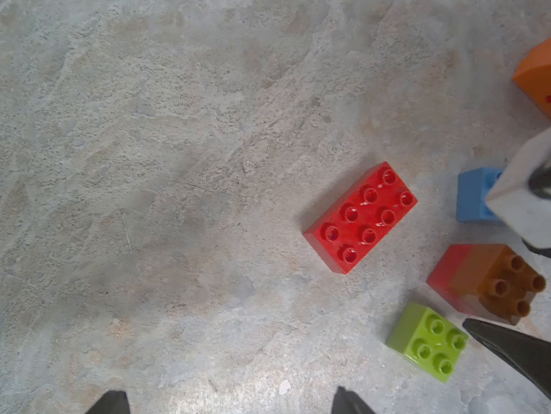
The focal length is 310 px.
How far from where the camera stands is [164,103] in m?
0.188

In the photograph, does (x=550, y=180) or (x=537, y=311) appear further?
(x=537, y=311)

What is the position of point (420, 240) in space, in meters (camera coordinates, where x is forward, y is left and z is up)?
(0.219, -0.095, -0.022)

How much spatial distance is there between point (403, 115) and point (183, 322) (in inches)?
7.58

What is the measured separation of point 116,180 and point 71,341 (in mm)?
93

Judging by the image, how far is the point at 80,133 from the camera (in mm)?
174

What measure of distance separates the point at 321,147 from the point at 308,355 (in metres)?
0.126

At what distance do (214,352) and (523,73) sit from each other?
26.9cm

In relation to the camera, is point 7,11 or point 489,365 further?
point 489,365

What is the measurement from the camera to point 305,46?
213mm

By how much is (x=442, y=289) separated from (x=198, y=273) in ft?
0.510

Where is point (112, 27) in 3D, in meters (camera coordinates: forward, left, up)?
(0.185, 0.103, 0.105)

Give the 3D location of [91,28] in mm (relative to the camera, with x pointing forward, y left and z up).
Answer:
(182, 115, 103)

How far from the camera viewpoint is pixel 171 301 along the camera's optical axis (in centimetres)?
17.6

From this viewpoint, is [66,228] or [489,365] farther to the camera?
[489,365]

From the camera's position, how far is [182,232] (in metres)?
0.182

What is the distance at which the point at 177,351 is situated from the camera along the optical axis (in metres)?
0.174

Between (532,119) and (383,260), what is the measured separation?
5.69 inches

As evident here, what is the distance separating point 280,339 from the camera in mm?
189

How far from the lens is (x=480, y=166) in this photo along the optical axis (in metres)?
0.233

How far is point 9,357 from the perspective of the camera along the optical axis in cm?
15.1

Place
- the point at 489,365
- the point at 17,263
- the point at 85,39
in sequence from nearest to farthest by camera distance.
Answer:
the point at 17,263, the point at 85,39, the point at 489,365

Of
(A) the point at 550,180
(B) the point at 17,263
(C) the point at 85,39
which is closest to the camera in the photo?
(A) the point at 550,180
